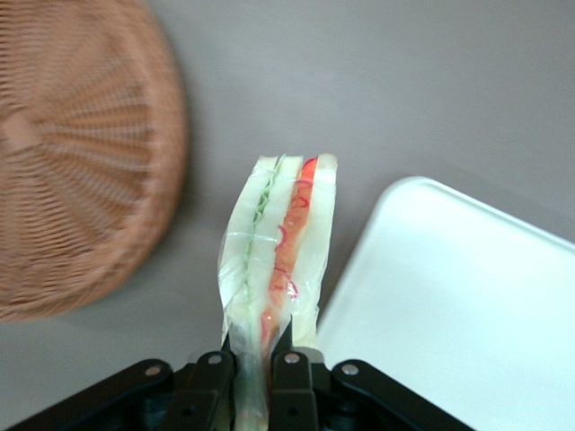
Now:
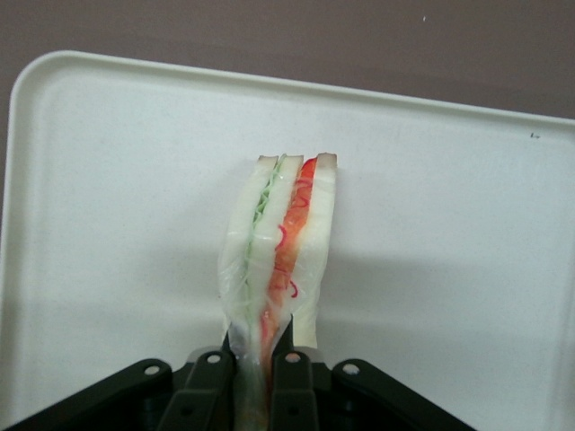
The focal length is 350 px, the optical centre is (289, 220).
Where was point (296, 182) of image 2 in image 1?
moved
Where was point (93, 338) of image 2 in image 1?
[364, 355]
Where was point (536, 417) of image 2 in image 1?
out of view
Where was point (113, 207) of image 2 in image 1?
[412, 280]
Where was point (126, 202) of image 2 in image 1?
[422, 279]
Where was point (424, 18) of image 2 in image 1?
out of view
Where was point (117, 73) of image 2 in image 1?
[453, 195]
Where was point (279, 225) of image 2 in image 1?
moved
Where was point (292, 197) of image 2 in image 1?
moved
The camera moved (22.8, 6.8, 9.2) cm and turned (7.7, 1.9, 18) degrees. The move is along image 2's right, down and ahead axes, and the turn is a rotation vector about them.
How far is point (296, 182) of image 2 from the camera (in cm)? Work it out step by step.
In image 1: it moved, so can't triangulate
Depth ~ 16.2 cm
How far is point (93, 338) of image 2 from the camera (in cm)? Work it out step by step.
In image 1: (364, 355)
Lens distortion: small
Without the rotation = (364, 355) rotated by (-7.7, -1.9, -18) degrees = (403, 380)
Shift in x = 403 - 93 = 310 px
Pixels from centre = 403 - 289 = 114 px
Depth = (focal length * move right - pixels from centre * move ahead) / shift = (350 * 22.8 - 114 * 9.2) / 310 = (7980 - 1048.8) / 310 = 6931.2 / 310 = 22.4 cm
